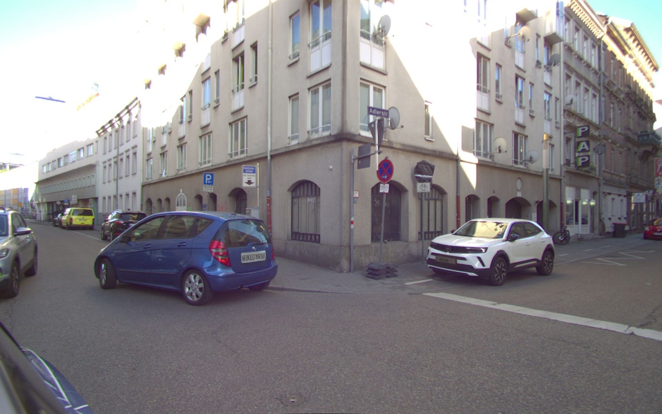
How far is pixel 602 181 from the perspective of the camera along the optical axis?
23.5 meters

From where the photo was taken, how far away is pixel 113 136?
3292 centimetres

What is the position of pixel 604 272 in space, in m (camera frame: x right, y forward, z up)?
(8.22, 10.14, -1.91)

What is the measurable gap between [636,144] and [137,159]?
42.0 metres

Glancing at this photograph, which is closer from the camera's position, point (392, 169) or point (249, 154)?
point (392, 169)

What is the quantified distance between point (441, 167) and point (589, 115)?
17.5m

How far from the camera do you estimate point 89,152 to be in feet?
131

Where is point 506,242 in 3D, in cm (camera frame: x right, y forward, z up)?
(436, 831, -86)

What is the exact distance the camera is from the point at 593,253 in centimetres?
1557

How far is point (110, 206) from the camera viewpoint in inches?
1299

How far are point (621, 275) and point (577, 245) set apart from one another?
1085cm

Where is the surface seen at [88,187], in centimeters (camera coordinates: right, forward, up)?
(-2698, 3910, 208)

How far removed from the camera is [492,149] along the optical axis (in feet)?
47.4

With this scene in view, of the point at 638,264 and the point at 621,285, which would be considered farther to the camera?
the point at 638,264

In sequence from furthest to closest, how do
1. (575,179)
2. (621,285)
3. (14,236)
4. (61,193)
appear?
1. (61,193)
2. (575,179)
3. (621,285)
4. (14,236)

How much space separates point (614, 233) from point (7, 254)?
32.3 m

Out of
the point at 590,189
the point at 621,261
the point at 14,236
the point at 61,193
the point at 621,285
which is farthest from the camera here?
the point at 61,193

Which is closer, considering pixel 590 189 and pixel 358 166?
pixel 358 166

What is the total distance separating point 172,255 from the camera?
19.1ft

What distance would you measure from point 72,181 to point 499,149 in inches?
1935

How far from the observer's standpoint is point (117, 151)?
103ft

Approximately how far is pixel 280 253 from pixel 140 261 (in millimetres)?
2512

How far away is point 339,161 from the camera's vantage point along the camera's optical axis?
939cm
